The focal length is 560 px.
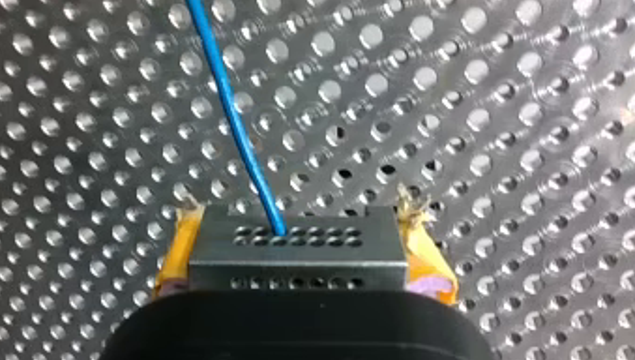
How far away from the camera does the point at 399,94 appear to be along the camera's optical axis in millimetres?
231

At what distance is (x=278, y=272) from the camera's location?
0.106 metres

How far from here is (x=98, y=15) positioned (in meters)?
0.235

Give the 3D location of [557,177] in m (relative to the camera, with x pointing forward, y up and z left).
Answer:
(0.235, 0.001, -0.098)

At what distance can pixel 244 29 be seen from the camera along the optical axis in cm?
23.0

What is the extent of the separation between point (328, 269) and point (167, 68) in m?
0.160

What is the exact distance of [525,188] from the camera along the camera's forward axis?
0.238 metres

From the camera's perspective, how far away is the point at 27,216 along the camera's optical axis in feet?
0.903

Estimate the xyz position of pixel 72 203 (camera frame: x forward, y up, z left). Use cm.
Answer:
(26.9, -1.1, 11.8)

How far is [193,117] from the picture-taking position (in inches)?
9.58

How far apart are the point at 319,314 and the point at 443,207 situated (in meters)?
0.171

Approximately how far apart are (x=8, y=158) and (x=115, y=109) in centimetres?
6.4

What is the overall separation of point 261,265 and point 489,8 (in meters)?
0.154

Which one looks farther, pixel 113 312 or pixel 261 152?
pixel 113 312

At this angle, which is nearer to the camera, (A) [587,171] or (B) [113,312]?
(A) [587,171]

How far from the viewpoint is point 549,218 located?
9.51 inches

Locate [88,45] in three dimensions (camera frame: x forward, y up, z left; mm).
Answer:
(240, 57, 97)

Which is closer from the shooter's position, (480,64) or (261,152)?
(480,64)

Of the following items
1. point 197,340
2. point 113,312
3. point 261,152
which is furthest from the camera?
point 113,312

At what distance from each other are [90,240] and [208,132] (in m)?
0.087

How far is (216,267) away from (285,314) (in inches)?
1.03

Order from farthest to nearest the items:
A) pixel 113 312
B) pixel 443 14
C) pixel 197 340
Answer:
pixel 113 312
pixel 443 14
pixel 197 340

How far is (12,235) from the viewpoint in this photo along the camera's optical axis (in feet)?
0.920
